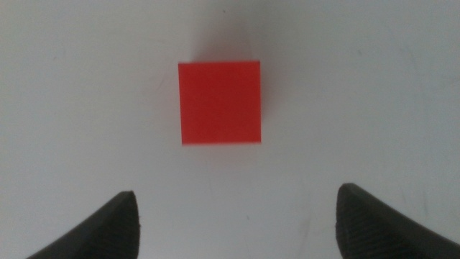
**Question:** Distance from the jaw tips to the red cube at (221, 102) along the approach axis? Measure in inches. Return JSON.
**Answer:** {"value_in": 3.2}

